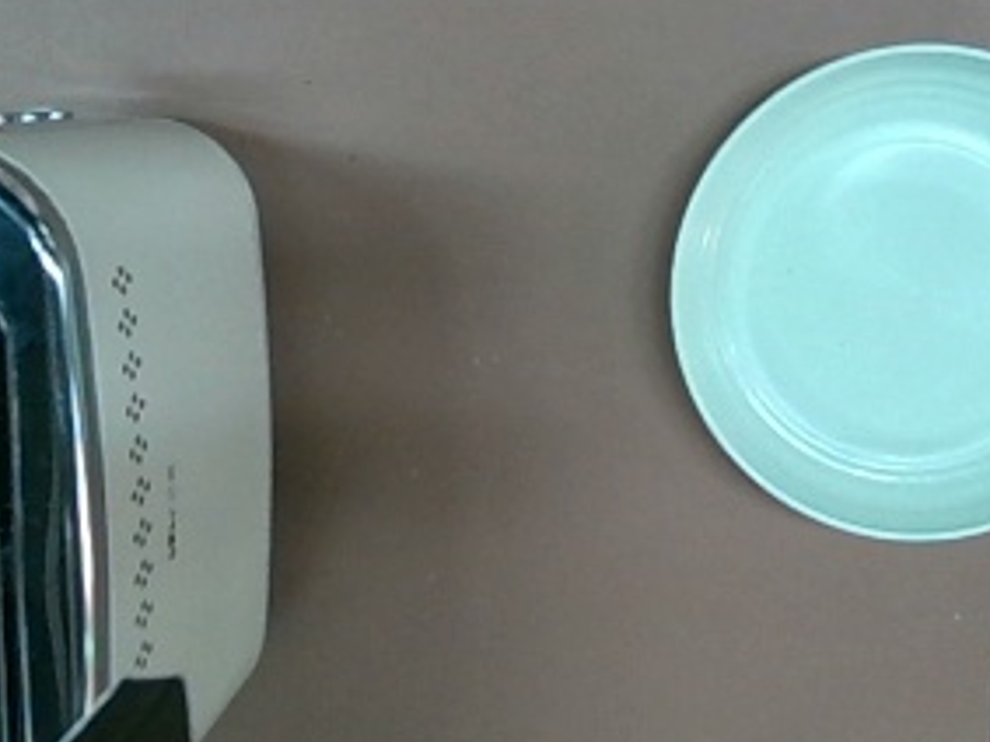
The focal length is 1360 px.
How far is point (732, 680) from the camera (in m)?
0.57
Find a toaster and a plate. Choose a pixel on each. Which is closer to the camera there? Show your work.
Toaster: pixel (12, 299), depth: about 37.5 cm
Plate: pixel (921, 299), depth: about 55.3 cm
Compare the depths: 37.5 < 55.3
Closer to the camera: toaster
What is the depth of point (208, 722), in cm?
49.4
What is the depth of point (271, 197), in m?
0.56
